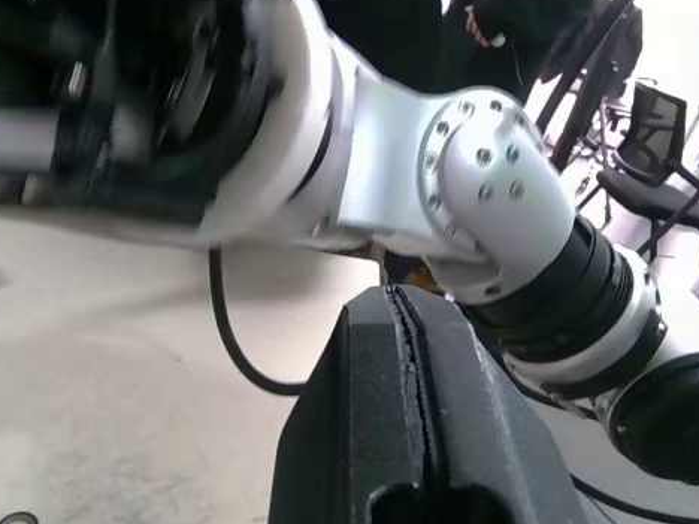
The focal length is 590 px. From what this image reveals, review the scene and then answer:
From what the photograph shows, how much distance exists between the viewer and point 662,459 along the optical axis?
22.8cm

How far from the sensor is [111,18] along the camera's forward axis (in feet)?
0.30

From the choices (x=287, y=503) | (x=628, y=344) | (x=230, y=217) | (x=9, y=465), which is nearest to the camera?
(x=287, y=503)

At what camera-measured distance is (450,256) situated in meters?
0.19

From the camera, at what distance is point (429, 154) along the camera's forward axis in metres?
0.17

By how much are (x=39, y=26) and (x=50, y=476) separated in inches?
11.19

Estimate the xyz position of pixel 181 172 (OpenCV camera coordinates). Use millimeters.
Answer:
(-33, -18, 115)

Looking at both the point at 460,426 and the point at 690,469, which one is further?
the point at 690,469

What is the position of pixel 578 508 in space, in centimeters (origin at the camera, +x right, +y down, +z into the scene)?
(2.4, 2.6, 6.1)

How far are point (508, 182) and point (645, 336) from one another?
9.2cm

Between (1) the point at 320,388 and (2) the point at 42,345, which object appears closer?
(1) the point at 320,388

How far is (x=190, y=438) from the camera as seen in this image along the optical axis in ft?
1.14

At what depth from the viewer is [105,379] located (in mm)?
370

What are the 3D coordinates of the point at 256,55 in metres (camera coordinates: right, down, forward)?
(-0.018, -0.040, 0.114)

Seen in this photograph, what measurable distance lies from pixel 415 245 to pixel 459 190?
24 millimetres

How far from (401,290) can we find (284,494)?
0.118 feet

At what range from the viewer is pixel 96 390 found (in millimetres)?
360

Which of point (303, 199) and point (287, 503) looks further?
point (303, 199)

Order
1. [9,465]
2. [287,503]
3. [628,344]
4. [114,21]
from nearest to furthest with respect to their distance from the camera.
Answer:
1. [287,503]
2. [114,21]
3. [628,344]
4. [9,465]

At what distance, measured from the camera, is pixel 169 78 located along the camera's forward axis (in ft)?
0.37

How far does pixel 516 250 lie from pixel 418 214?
0.04 metres

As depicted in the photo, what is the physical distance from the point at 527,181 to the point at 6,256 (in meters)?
0.42

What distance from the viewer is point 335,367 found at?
71 mm
